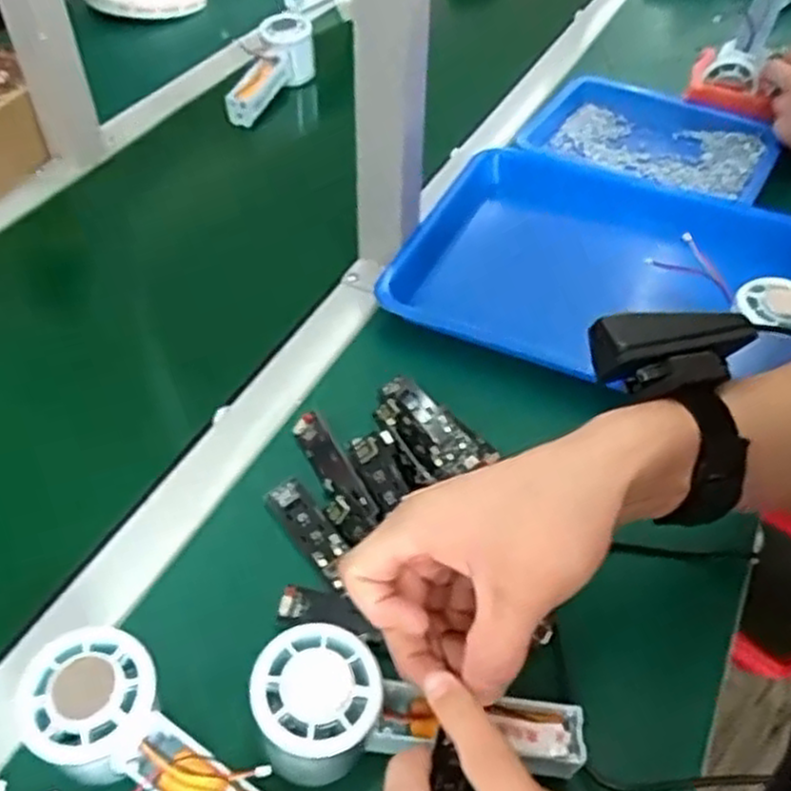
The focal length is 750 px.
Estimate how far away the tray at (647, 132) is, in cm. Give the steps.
Edge pixels: (544, 108), (773, 169)
Real span: about 23.5 cm
Span in pixels = sqrt((773 - 544)^2 + (169 - 108)^2) = 237 px
Depth = focal length * real span / span in pixels = 750 * 23.5 / 237 = 74.4 cm
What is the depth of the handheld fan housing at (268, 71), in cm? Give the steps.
Edge pixels: (224, 100), (312, 31)
Real span: about 12.3 cm
Span in pixels = sqrt((312 - 224)^2 + (100 - 31)^2) = 112 px
Depth = focal length * real span / span in pixels = 750 * 12.3 / 112 = 82.4 cm
